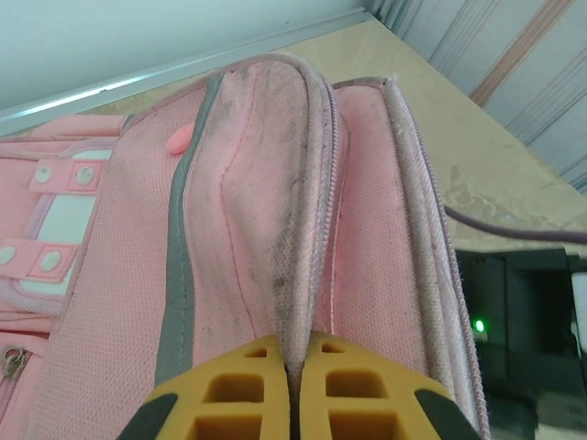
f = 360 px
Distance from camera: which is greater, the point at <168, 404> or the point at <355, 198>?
point at <355, 198>

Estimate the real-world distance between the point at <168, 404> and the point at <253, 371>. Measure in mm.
17

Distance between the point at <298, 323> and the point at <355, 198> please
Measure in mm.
48

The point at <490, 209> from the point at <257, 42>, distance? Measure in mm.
417

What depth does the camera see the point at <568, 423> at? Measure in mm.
128

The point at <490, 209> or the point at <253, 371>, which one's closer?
point at <253, 371>

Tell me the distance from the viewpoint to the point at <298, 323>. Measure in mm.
81

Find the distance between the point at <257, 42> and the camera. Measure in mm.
548

